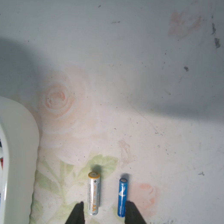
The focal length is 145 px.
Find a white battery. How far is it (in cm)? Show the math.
Pixel: (93, 193)
Opposite edges: (93, 215), (94, 171)
Size in the image = sqrt((94 - 93)^2 + (215 - 171)^2) = 44 px
Actual size: about 5.1 cm
Depth = focal length * actual size / size in the image = 145 * 5.1 / 44 = 16.8 cm
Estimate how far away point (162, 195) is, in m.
0.17
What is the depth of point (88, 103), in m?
0.17
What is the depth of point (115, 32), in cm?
15.4
